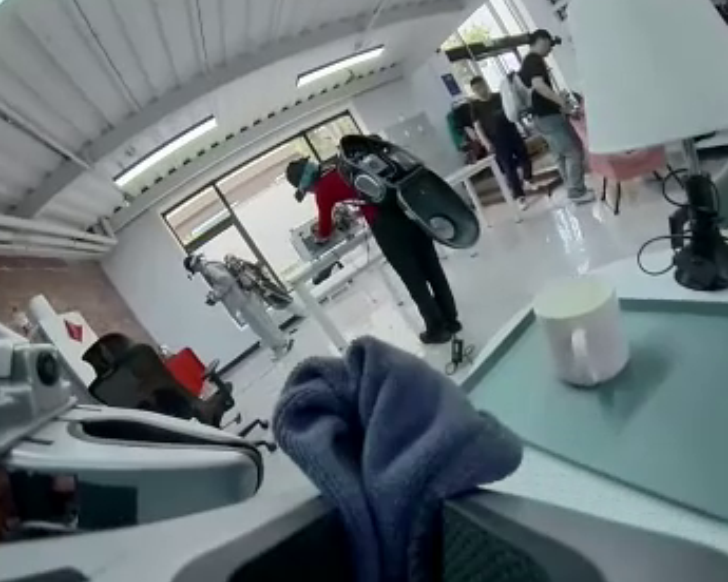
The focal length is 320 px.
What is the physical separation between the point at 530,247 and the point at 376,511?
103.14 inches

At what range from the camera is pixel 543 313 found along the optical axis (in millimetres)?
270

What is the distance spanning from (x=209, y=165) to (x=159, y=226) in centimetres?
108.5

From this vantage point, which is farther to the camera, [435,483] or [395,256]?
[395,256]

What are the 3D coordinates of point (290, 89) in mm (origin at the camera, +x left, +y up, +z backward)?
(936, 2523, -3677)

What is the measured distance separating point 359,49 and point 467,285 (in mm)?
3170

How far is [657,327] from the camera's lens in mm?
274

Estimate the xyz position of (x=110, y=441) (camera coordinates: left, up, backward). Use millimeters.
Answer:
(103, -57, -102)

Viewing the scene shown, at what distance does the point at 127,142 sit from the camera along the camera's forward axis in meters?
2.60

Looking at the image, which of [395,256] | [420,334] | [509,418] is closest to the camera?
[509,418]

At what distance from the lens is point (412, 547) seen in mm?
76

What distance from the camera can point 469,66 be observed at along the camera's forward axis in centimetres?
436.1

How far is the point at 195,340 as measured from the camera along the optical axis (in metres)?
4.21

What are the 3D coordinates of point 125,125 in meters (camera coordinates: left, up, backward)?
(2.201, 1.569, -2.470)

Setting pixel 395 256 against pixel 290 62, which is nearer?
pixel 395 256

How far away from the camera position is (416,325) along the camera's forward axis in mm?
2271

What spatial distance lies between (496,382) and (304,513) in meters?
0.34

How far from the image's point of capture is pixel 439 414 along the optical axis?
93mm

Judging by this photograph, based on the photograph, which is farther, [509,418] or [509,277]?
[509,277]

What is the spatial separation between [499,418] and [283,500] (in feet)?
0.96

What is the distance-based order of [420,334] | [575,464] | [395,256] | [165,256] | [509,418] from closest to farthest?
[575,464] → [509,418] → [395,256] → [420,334] → [165,256]

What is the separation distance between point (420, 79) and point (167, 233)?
14.235 ft

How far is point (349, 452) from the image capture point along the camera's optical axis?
0.299 ft
